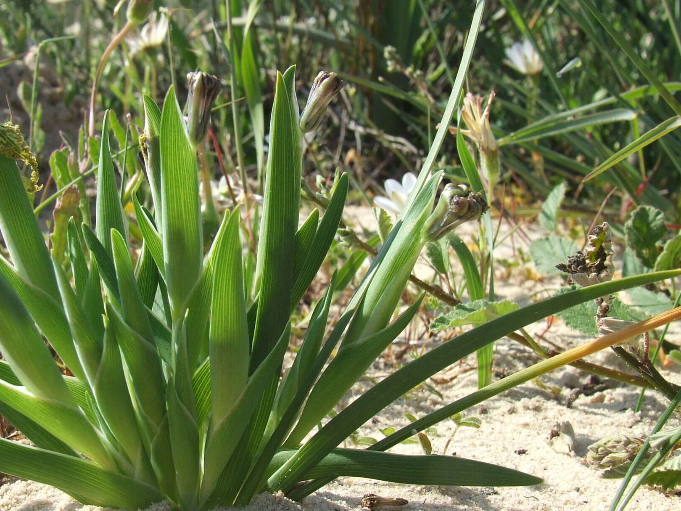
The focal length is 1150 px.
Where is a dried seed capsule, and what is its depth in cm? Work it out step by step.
Location: (200, 103)
Edge pixels: (195, 145), (204, 72)
Span in the image = √((204 - 195)² + (145 - 72)²) = 74 px
Real span ≈ 2.2 cm
Distance from the camera = focal length · real span / span in the image = 1150 · 2.2 / 74 = 34.2 cm
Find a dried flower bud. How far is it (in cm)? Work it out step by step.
Location: (482, 136)
Edge pixels: (473, 94), (491, 194)
Span in the image = √((491 - 473)² + (194 - 94)²) = 102 px
Real span ≈ 3.9 cm
Distance from the camera = focal length · real span / span in the image = 1150 · 3.9 / 102 = 44.0 cm
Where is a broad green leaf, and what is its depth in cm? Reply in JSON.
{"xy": [434, 366], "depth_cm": 33.6}
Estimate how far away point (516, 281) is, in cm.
61.5
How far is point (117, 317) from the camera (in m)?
0.334
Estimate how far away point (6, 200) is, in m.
0.332
